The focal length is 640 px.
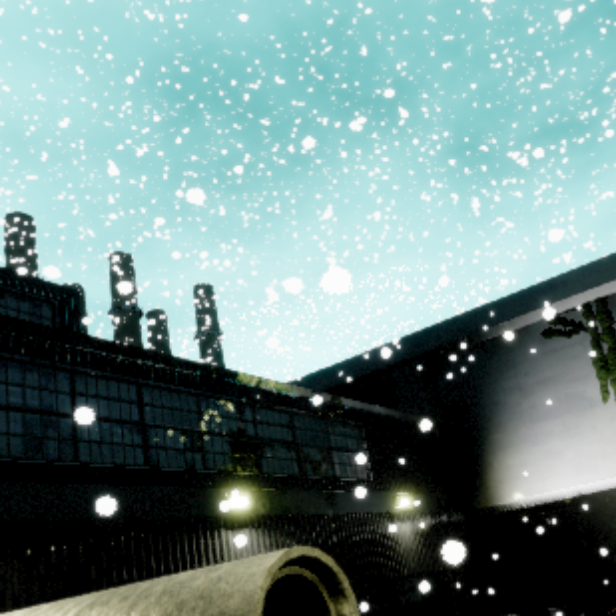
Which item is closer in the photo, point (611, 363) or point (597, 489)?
point (611, 363)

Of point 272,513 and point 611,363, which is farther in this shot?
point 611,363

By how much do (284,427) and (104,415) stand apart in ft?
14.1

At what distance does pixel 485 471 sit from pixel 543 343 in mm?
4186

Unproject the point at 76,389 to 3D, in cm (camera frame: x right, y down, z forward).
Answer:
(-337, 129, 965)

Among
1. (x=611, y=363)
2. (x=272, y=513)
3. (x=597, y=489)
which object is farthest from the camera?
(x=597, y=489)

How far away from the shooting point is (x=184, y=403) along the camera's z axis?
11.2 metres

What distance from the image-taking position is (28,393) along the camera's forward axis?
9028 millimetres

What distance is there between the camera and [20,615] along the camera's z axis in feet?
16.7

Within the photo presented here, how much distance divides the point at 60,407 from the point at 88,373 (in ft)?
2.46

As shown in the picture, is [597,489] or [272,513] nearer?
[272,513]

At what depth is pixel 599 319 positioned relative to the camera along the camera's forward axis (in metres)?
17.5

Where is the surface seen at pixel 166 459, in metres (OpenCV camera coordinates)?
(-2.28, 2.55, 10.39)

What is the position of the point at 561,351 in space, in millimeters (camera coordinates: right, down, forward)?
(7406, 1372, 18023)

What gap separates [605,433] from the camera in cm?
1664

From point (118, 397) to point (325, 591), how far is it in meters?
6.84

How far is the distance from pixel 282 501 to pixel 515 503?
10123 mm

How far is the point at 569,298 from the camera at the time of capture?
17375 mm

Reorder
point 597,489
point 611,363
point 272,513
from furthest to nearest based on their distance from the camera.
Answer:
point 597,489 → point 611,363 → point 272,513

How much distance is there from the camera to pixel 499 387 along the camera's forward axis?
1889 cm

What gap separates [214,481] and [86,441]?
93.4 inches

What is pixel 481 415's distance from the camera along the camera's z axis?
1900 cm

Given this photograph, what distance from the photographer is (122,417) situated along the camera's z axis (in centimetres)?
1007
